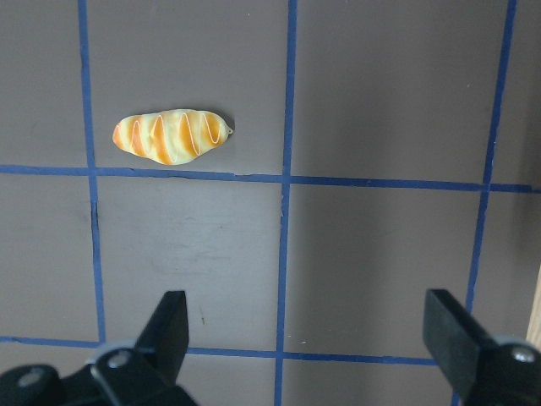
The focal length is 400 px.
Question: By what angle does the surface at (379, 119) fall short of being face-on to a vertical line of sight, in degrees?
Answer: 0°

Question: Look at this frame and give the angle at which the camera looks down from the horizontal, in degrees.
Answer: 77°

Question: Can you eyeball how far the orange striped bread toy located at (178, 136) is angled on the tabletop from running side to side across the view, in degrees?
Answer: 8°

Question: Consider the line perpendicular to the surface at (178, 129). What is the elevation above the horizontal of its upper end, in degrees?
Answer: 78°

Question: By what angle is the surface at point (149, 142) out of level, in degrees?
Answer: 13°

